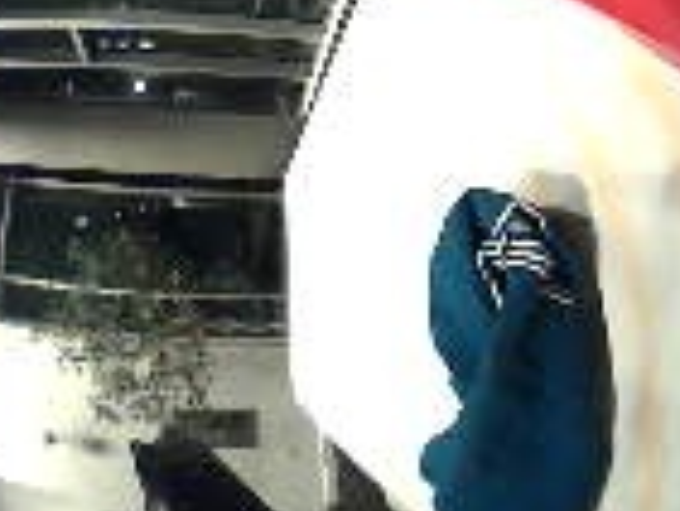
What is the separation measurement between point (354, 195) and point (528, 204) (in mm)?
546

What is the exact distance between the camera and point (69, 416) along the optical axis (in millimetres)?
2757

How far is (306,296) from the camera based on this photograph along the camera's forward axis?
118.6 cm

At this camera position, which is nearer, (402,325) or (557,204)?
(557,204)

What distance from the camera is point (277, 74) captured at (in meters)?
2.54

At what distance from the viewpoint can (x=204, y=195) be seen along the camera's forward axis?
3.48 metres

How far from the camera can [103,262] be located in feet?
7.40

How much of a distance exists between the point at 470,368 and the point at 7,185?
15.100 feet

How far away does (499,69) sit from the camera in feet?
1.02

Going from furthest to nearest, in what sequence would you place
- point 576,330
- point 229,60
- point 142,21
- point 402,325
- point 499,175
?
point 229,60, point 142,21, point 402,325, point 499,175, point 576,330

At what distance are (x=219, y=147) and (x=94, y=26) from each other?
1344 mm

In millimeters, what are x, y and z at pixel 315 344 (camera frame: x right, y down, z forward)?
(-65, 255, 1065)

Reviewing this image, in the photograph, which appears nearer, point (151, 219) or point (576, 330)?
point (576, 330)

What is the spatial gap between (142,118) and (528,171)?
9.877 feet

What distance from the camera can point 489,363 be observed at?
216 millimetres

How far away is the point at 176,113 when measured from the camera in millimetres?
2620

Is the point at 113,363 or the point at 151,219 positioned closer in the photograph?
the point at 113,363

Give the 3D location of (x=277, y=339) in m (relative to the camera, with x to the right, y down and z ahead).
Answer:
(-0.591, 0.838, 3.633)

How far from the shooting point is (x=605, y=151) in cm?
22.4

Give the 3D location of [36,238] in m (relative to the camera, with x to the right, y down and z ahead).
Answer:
(-3.134, 0.061, 3.132)

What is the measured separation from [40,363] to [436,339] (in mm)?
3834

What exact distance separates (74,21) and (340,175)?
240.1 centimetres

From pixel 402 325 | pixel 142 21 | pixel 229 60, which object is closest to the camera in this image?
pixel 402 325
